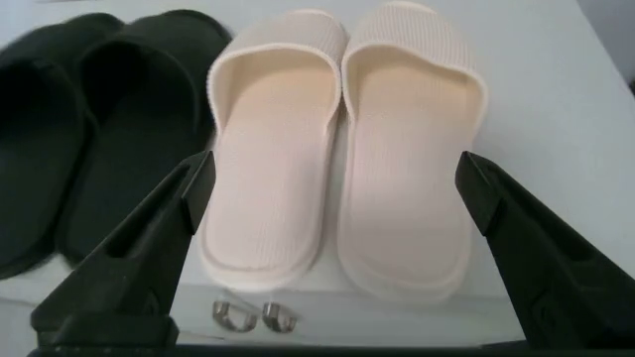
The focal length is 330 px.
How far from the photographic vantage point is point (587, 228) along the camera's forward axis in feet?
0.73

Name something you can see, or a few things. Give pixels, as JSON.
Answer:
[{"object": "cream slippers", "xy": [397, 169]}]

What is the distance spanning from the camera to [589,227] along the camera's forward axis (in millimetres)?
222
